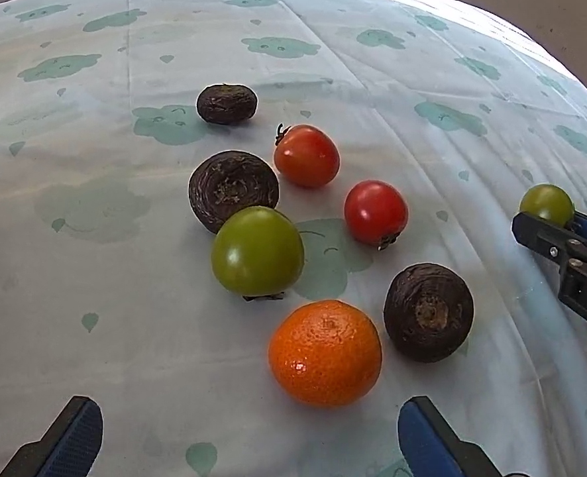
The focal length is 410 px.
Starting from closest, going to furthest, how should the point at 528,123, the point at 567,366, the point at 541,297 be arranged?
the point at 567,366, the point at 541,297, the point at 528,123

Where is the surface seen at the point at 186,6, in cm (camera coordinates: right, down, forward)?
(-10.7, -25.5, 38.0)

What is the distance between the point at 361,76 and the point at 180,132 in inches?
6.46

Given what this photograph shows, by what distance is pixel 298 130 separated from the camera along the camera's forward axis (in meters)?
0.21

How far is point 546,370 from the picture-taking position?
0.17m

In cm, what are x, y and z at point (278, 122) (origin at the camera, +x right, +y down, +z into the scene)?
(-0.8, -7.5, 25.7)

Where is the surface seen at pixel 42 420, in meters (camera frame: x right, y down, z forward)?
(-0.096, 0.068, 0.123)

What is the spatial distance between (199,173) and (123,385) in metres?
0.10

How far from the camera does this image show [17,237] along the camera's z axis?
0.565 feet

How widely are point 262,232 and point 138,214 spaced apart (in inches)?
2.97

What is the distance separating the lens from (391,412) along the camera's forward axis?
5.94 inches

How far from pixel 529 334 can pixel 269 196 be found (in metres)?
0.15

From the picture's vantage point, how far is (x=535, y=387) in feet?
0.55

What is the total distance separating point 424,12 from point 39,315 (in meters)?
0.58

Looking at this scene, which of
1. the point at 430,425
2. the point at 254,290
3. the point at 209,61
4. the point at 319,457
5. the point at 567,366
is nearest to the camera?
the point at 430,425

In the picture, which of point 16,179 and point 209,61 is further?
point 209,61

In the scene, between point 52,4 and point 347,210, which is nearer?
point 347,210

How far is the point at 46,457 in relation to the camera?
6.9cm

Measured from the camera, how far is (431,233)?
217 millimetres

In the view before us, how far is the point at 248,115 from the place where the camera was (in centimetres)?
24.0

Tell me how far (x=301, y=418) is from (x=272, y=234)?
7.1 cm

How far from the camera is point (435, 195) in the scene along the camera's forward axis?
0.24 metres

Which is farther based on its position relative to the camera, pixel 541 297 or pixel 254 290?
pixel 541 297
